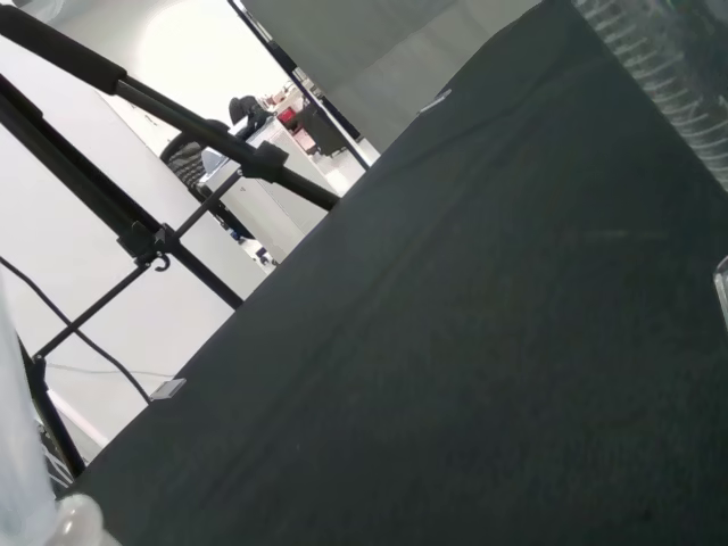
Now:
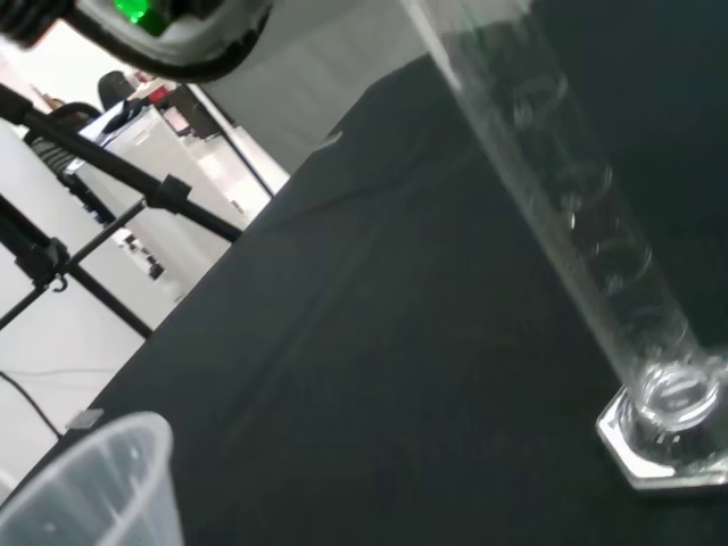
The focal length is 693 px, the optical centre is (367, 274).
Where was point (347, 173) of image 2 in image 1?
[455, 119]
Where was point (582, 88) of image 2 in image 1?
out of view
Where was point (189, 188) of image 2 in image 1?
[286, 154]
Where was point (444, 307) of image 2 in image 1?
[569, 218]
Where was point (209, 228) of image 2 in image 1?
[308, 196]
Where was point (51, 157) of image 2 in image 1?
[185, 173]
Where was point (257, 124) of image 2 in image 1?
[374, 123]
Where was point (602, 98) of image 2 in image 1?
out of view
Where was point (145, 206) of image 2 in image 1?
[240, 175]
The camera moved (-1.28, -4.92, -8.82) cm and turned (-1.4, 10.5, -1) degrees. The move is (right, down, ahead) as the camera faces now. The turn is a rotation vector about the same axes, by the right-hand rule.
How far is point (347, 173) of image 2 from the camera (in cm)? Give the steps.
Match in image 1: (455, 119)
Lens distortion: small
With the camera's turn undone = (455, 119) rotated by (1.4, -10.5, 1) degrees = (330, 103)
Parallax in y = 103 − 173 = -70 px
Pixels from centre = 103 − 274 = -171 px
Depth = (focal length × move down − pixels from centre × move ahead) ÷ parallax = (693 × (-4.92) − (-171) × (-8.82)) ÷ (-70) = (-3409.56 − 1508.22) ÷ (-70) = -4917.78 ÷ (-70) = 70.3 cm
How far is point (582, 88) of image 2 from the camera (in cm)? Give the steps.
Match in image 1: out of view, so can't triangulate
Depth by eye ≈ 51.9 cm
